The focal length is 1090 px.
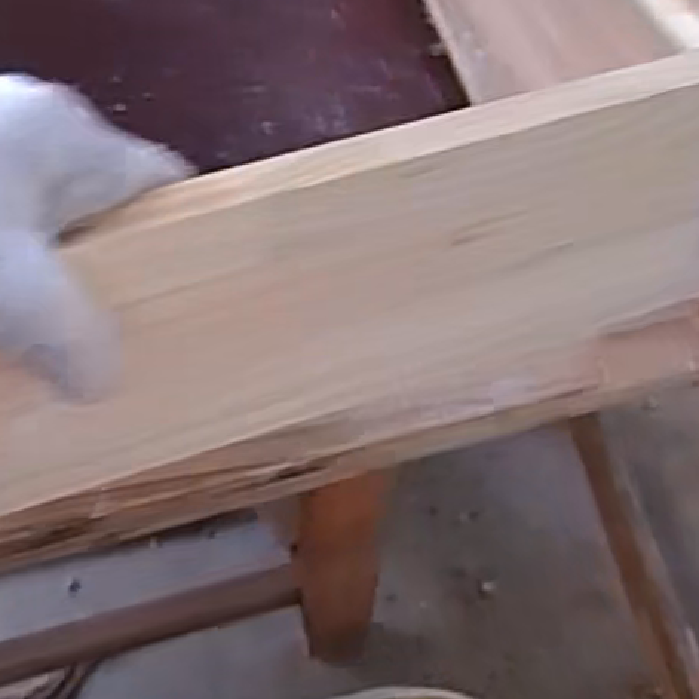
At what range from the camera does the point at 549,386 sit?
497 mm

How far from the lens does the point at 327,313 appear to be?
0.364 metres

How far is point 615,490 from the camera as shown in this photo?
973mm

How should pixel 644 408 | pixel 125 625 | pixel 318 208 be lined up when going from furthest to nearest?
1. pixel 644 408
2. pixel 125 625
3. pixel 318 208

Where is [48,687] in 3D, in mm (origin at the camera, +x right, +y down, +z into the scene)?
(-315, 353, 1168)

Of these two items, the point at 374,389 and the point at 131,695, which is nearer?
the point at 374,389

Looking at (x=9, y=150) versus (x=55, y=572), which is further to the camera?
(x=55, y=572)

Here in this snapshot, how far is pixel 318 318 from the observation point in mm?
364

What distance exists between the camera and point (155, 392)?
362 millimetres

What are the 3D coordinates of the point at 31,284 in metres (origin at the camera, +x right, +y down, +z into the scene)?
(-0.081, -0.017, 0.277)

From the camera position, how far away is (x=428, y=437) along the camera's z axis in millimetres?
494

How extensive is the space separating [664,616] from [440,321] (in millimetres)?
649

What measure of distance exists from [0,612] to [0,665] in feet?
0.544

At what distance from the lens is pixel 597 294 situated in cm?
40.8

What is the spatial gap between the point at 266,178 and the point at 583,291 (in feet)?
0.483

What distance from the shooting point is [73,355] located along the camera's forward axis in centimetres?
29.9

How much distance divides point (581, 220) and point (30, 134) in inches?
7.33

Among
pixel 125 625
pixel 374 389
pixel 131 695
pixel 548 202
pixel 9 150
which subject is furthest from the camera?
pixel 131 695

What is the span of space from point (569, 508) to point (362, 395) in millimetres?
878

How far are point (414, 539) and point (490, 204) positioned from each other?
36.00 inches

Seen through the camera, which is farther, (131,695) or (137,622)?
(131,695)

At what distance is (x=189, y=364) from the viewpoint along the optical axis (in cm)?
35.7

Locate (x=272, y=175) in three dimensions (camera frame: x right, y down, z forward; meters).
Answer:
(-0.022, -0.050, 0.313)
